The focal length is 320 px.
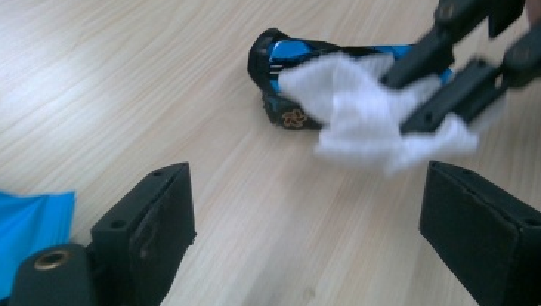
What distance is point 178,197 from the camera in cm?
8.0

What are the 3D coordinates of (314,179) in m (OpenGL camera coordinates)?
(0.027, -0.016, -0.194)

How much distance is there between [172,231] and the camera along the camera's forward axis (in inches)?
2.93

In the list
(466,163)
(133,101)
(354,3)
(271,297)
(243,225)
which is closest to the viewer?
(271,297)

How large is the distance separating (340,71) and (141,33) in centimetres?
21.2

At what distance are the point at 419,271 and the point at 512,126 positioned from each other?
0.138 meters

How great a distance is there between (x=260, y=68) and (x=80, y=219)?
5.43 inches

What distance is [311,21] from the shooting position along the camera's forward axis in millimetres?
297

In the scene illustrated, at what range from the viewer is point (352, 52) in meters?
0.215

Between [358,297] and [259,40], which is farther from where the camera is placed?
[259,40]

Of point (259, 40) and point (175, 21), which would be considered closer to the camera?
point (259, 40)

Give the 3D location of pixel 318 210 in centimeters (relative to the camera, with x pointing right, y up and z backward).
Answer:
(2.8, -3.3, -18.2)

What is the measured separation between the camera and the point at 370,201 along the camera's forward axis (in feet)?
0.610

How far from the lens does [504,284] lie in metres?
0.056

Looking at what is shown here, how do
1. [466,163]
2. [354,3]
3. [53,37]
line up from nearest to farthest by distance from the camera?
[466,163] < [53,37] < [354,3]

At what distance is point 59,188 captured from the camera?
18.9cm

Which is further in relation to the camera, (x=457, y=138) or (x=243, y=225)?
(x=243, y=225)

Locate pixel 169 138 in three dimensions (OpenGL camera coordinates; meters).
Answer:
(-0.066, 0.010, -0.213)

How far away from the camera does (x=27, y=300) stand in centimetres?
4.7

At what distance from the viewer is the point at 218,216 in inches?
7.06

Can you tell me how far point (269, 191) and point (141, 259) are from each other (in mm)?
131

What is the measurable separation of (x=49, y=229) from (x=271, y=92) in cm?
13.3

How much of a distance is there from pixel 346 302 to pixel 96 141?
0.180m
